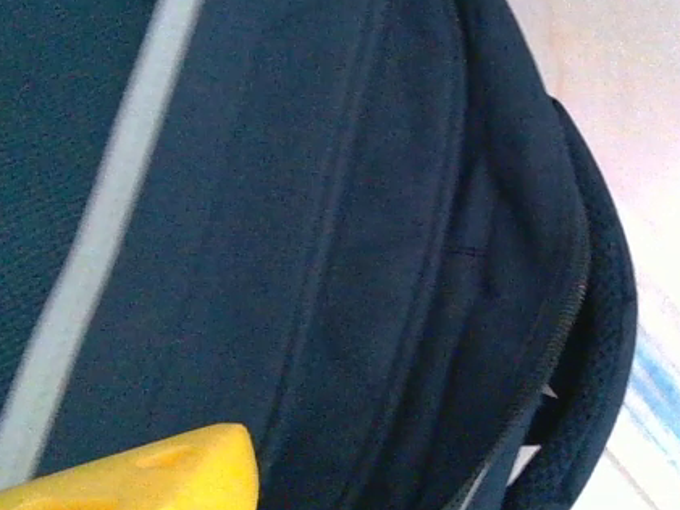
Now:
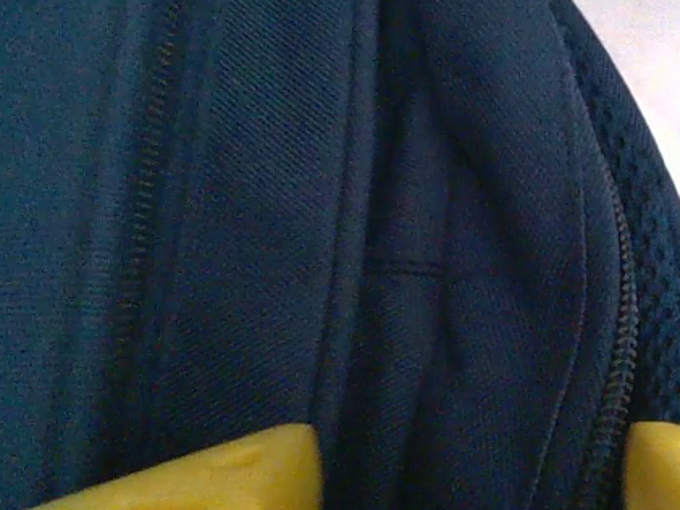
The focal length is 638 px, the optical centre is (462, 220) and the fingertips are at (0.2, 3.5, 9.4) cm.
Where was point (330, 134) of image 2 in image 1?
[433, 171]
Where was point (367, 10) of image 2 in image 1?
[460, 105]
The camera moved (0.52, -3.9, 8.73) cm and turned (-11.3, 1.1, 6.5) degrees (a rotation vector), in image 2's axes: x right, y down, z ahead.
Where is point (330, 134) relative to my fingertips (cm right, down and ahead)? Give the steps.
Match in image 1: (433, 171)
Lens distortion: small
Corrected for the turn = (433, 171) rotated by (11.3, -1.1, -6.5) degrees = (407, 45)
Disparity in y = 45 − 134 = -89 px
Pixels from centre = 45 − 220 = -175 px
Depth = (focal length × move down − pixels from centre × move ahead) ÷ disparity = (638 × (-3.9) − (-175) × 8.73) ÷ (-89) = (-2488.2 − (-1527.75)) ÷ (-89) = -960.45 ÷ (-89) = 10.8 cm
Right of the camera = (x − centre x) × depth ÷ focal length = (330 − 462) × 10.8 ÷ 638 = -2.2 cm
Down from the camera = (y − centre y) × depth ÷ focal length = (134 − 220) × 10.8 ÷ 638 = -1.5 cm
Offset = (right, down, depth) − fingertips = (-2.2, -1.5, 10.8) − (0.2, 3.5, 9.4) = (-2.4, -5.0, 1.4) cm
Would closing now pinch that exact spot? no
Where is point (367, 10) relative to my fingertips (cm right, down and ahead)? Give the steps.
Match in image 1: (460, 105)
Lens distortion: small
Corrected for the turn = (460, 105) rotated by (11.3, -1.1, -6.5) degrees = (426, -30)
Disparity in x = 426 − 367 = 59 px
Pixels from centre = 426 − 462 = -36 px
Depth = (focal length × move right − pixels from centre × move ahead) ÷ disparity = (638 × 0.52 − (-36) × 8.73) ÷ 59 = (331.76 − (-314.28)) ÷ 59 = 646.04 ÷ 59 = 10.9 cm
Right of the camera = (x − centre x) × depth ÷ focal length = (367 − 462) × 10.9 ÷ 638 = -1.6 cm
Down from the camera = (y − centre y) × depth ÷ focal length = (10 − 220) × 10.9 ÷ 638 = -3.6 cm
Offset = (right, down, depth) − fingertips = (-1.6, -3.6, 10.9) − (0.2, 3.5, 9.4) = (-1.8, -7.1, 1.5) cm
Would closing now pinch that exact spot? no
